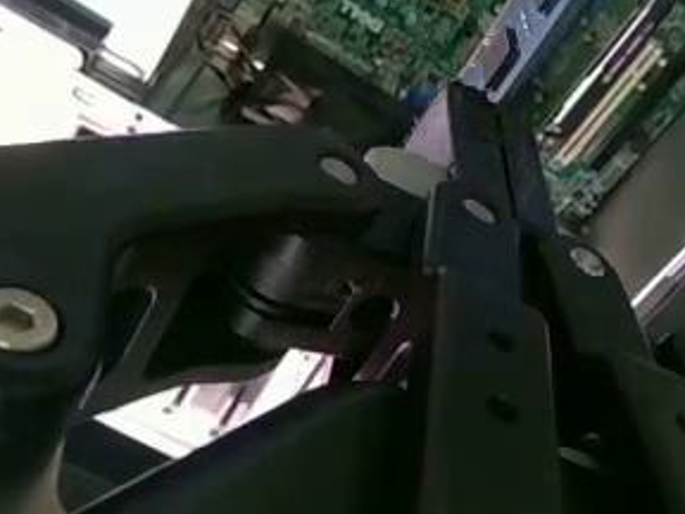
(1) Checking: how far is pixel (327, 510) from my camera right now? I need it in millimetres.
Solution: I'd estimate 78 mm.
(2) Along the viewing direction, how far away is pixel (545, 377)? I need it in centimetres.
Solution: Looks like 9.3 cm.
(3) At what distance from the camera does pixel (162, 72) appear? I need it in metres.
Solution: 0.416 m or so.
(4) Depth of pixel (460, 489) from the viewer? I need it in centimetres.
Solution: Depth: 7.5 cm.
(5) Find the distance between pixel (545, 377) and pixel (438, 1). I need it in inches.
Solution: approx 17.5 in
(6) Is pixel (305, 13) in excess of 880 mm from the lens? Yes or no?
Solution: No
